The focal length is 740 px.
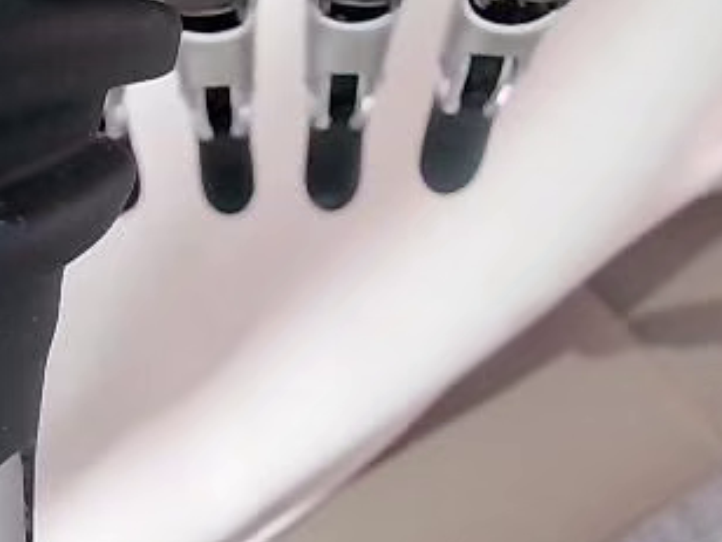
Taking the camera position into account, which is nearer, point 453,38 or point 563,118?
point 453,38

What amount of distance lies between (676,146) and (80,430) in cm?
24.5

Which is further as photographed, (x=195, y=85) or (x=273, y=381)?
(x=273, y=381)

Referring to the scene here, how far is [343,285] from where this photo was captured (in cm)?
27.0

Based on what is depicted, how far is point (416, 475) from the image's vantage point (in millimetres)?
323

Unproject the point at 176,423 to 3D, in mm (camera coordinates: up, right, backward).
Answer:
(-53, -64, -251)

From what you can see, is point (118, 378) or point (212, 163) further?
point (118, 378)

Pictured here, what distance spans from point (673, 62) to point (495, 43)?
0.180 metres

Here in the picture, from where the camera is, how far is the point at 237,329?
0.253m

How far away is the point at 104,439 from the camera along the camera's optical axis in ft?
0.771

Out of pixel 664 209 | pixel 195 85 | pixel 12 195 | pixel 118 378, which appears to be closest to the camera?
pixel 12 195

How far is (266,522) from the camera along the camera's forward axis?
0.284 m

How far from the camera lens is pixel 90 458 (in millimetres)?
234

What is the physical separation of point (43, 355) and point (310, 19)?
0.105 metres

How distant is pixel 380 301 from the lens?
0.279 meters

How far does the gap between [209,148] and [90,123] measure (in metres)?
0.099

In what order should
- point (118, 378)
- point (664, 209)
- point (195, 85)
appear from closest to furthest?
point (195, 85) → point (118, 378) → point (664, 209)

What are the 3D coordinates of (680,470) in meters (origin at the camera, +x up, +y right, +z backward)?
(-0.092, 0.142, -0.357)

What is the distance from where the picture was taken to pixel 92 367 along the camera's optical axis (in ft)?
0.727

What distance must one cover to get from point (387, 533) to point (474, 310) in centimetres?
10.2

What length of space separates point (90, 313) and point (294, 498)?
11.9 centimetres

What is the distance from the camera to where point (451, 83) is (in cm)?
16.9

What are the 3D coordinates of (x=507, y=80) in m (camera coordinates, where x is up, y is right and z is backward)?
(0.038, 0.029, -0.168)
